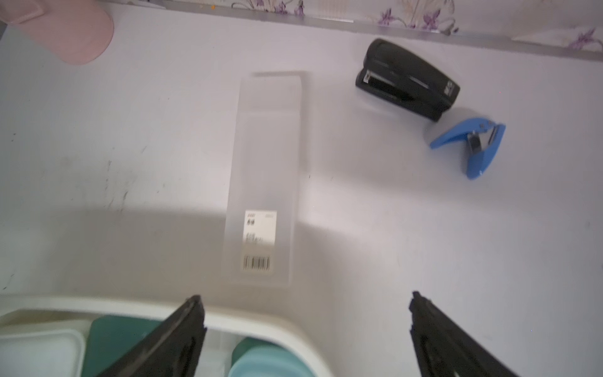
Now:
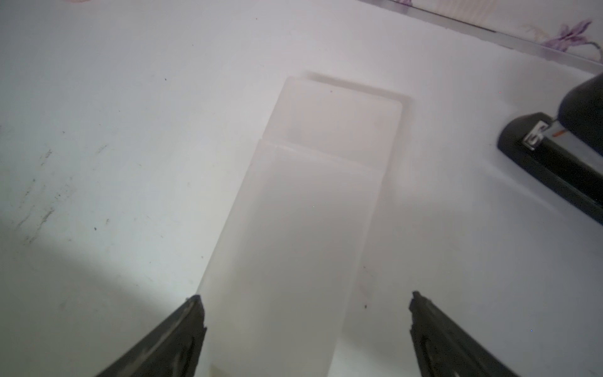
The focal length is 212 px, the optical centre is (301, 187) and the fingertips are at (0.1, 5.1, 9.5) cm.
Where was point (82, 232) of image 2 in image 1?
[151, 196]
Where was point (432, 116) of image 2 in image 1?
[321, 78]
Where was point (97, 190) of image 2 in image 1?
[150, 172]
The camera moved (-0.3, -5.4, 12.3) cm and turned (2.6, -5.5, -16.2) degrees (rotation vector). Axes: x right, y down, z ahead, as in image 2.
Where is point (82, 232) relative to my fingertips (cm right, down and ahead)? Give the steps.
Match in image 1: (151, 196)
Lens distortion: small
Corrected for the turn = (151, 196) rotated by (-2.6, 5.5, 16.2) degrees = (182, 168)
Parallax in x = 182 - 82 = 100 px
Pixels from centre = 182 - 301 = -119 px
Depth = (focal length * move right - pixels from centre * move ahead) / parallax = (212 * (-0.3) - (-119) * 12.3) / 100 = (-63.6 - (-1463.7)) / 100 = 1400.1 / 100 = 14.0 cm
Right of the camera ≈ -14.6 cm
Down from the camera ≈ 2.8 cm
Offset = (right, down, depth) - fingertips = (-14.6, 2.8, 14.0) - (0.1, 5.1, 9.5) = (-14.7, -2.3, 4.5) cm
Between the fingers? no
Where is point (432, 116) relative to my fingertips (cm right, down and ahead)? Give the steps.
Match in image 1: (321, 78)
Lens distortion: small, but non-square pixels can throw off triangulation
Depth by eye ≈ 14.0 cm
Right of the camera ≈ 8.7 cm
Down from the camera ≈ -4.4 cm
Offset = (right, down, depth) - fingertips = (8.7, -4.4, 14.0) - (0.1, 5.1, 9.5) = (8.6, -9.5, 4.5) cm
Between the fingers? no
